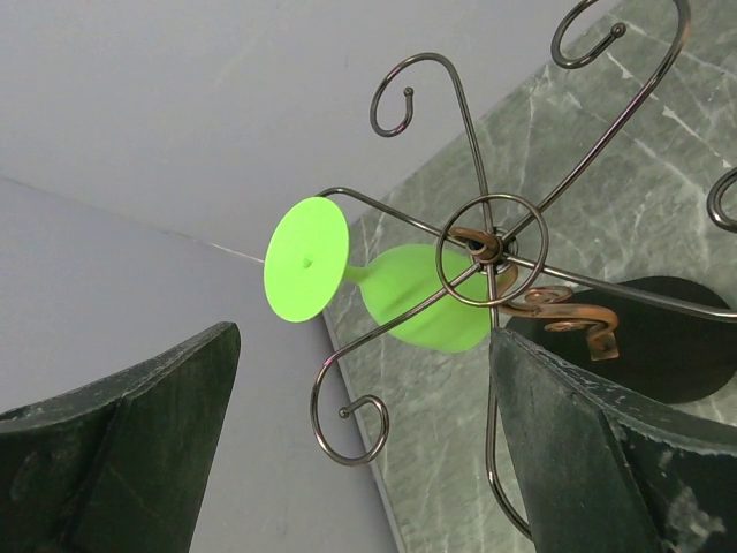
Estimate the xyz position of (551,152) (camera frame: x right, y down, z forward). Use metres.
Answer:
(0.224, -0.155, 0.548)

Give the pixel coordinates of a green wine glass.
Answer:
[403, 277]

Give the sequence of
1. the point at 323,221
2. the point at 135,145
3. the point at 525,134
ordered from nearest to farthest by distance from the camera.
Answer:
the point at 323,221 < the point at 135,145 < the point at 525,134

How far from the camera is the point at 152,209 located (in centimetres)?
56.5

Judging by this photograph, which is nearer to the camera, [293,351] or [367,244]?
[293,351]

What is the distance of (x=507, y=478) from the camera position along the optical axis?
485 mm

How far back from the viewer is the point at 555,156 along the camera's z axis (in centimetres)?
54.4

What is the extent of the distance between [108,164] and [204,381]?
0.475 m

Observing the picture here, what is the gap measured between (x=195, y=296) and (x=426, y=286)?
0.376 metres

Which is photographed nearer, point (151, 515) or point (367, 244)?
point (151, 515)

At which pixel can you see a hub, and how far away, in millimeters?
(489,247), 206 millimeters

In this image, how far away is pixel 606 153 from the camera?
507 mm

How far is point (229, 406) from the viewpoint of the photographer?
0.512m

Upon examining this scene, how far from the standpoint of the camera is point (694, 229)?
17.18 inches

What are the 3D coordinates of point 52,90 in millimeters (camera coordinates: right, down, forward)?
(-294, -176, 416)

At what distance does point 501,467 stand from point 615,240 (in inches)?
10.82

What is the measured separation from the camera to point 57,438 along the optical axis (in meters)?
0.063

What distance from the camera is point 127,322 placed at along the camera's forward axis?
0.475 metres

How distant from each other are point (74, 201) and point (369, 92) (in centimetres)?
36.5
